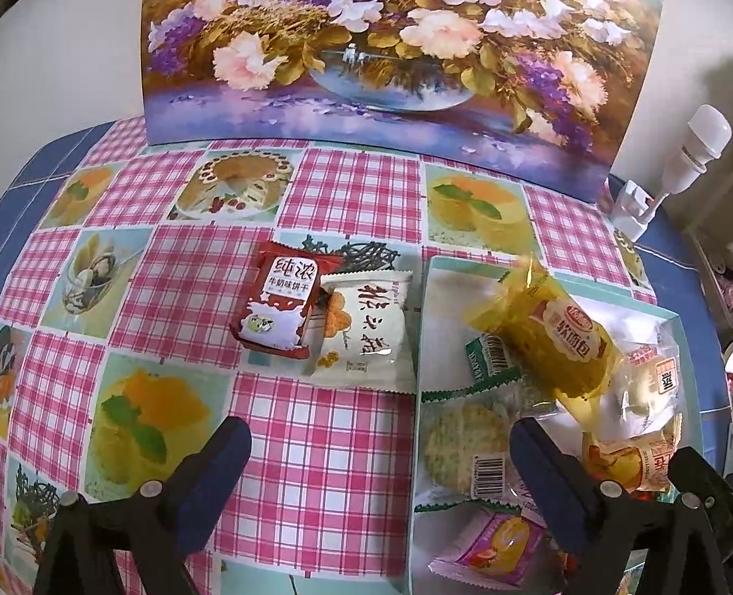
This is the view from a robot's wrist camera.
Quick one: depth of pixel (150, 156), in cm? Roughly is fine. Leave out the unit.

33

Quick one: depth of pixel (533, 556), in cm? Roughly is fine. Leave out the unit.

12

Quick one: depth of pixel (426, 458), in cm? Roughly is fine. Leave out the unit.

17

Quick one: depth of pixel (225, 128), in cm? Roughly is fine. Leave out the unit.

33

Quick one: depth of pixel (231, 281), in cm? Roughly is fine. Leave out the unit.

24

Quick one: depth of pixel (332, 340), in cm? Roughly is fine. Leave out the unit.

20

